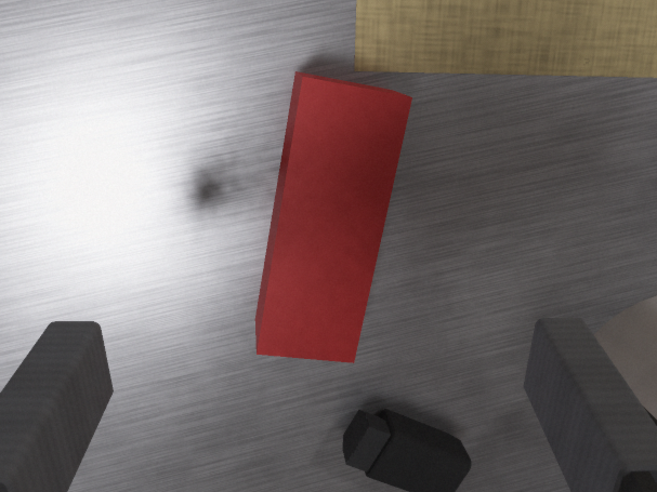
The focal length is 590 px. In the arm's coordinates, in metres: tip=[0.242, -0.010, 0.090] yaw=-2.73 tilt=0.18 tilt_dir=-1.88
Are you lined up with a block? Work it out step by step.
Block: at (328, 216)
Spot straight below the gripper: (298, 262)
Offset right in the image ≈ 0.009 m
Offset up in the image ≈ 0.013 m
Image right, in the arm's axes = (cos(yaw), sin(yaw)) = (cos(-2.73), sin(-2.73)) = (-0.916, -0.400)
Image up, in the arm's axes = (-sin(yaw), cos(yaw)) = (0.400, -0.916)
Move = offset right * image right + offset up * image up = 0.009 * (-0.916, -0.400) + 0.013 * (0.400, -0.916) = (-0.003, -0.016) m
New position = tip + move = (0.242, -0.010) + (-0.003, -0.016) = (0.239, -0.026) m
Distance to move = sqrt((-0.003)^2 + (-0.016)^2) = 0.016 m
Lined up (within 0.02 m)? 0.016 < 0.02, so yes
